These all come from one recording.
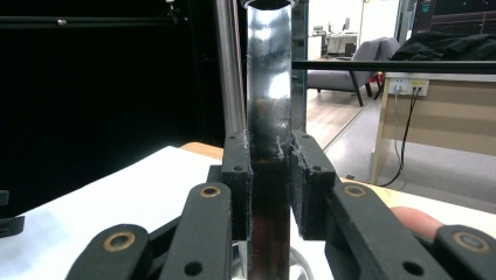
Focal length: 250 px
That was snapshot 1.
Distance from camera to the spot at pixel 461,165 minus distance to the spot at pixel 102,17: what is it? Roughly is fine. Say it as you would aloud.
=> Sixty-four centimetres.
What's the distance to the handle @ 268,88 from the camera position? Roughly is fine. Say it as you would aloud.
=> Nine centimetres.
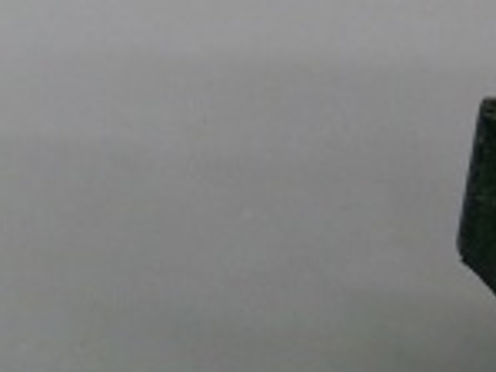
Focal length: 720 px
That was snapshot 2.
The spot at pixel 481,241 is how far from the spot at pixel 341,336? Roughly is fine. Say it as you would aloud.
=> Three centimetres.
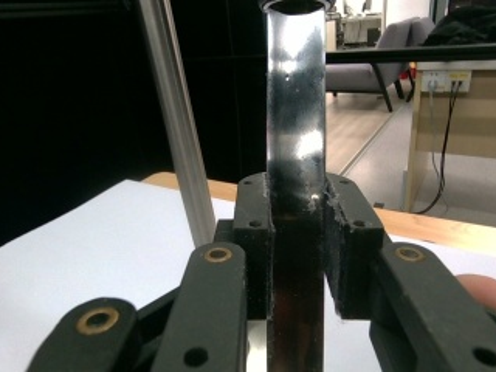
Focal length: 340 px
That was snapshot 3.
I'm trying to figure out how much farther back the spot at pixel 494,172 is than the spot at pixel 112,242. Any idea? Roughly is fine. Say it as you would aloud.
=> One hundred thirty-five centimetres.
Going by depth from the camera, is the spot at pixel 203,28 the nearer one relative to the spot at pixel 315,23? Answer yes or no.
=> No.
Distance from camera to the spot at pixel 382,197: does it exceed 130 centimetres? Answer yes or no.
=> Yes.
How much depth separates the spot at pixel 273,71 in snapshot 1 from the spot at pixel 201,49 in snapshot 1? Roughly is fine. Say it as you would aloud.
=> One hundred thirty-nine centimetres.
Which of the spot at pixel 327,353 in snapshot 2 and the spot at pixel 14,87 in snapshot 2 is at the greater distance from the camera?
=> The spot at pixel 14,87 in snapshot 2.
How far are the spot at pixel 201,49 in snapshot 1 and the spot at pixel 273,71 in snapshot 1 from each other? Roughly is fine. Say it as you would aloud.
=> One hundred fifty-one centimetres.
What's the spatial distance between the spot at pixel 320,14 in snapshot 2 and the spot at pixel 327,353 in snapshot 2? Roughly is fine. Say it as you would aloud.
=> Eight centimetres.
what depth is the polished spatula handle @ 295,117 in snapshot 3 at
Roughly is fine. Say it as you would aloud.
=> Nine centimetres.
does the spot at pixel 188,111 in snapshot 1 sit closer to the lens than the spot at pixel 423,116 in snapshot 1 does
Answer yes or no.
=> No.
